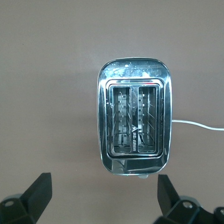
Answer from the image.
What vertical correction in the tool frame aligns the tool tip with the toaster at <135, 117>, in m?
0.025 metres up

Where's the toaster at <135, 117> relative to the claw, left or right?
right

If we only count the gripper's forward direction, how far is the toaster at <135, 117> from the fingertips, in m?
0.217 metres

